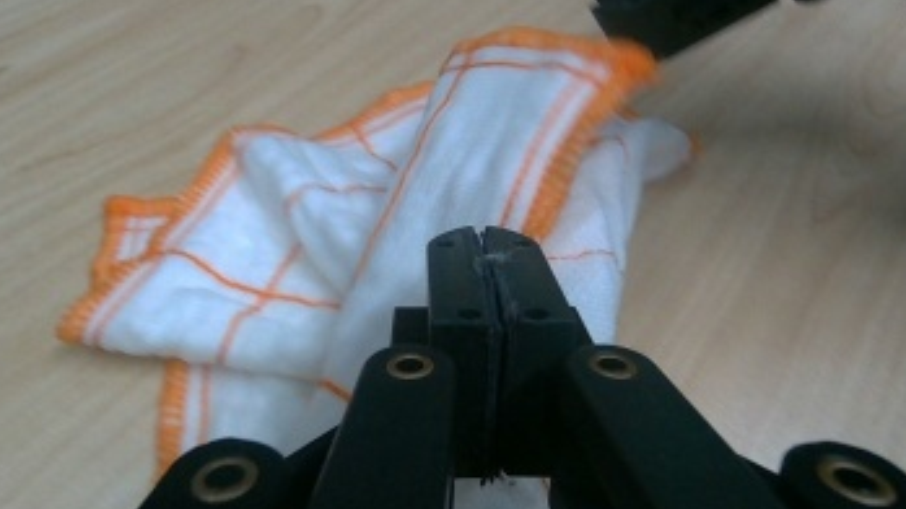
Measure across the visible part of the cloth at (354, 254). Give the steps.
Actual size: about 20.2 cm
Edge pixels: (94, 345), (687, 139)
Apparent size = sqrt((687 - 94)^2 + (345 - 139)^2) = 628 px
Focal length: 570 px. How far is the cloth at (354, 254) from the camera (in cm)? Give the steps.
Distance from the camera = focal length * actual size / apparent size = 570 * 20.2 / 628 = 18.3 cm
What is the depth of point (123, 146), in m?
0.21
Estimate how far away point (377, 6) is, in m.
0.26
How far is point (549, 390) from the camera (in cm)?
7.7
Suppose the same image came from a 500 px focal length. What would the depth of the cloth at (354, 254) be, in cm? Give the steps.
Distance from the camera = focal length * actual size / apparent size = 500 * 20.2 / 628 = 16.1 cm
